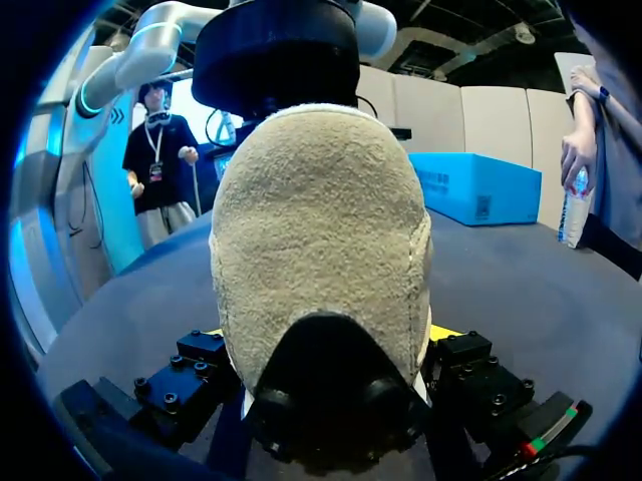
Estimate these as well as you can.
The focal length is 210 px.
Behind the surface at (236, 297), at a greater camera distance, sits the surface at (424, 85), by 1.54 m.
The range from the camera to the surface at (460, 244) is 0.27 m.
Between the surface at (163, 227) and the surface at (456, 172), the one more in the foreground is the surface at (456, 172).
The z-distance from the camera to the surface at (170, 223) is 0.98 m.
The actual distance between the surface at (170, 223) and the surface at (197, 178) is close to 0.78 m.
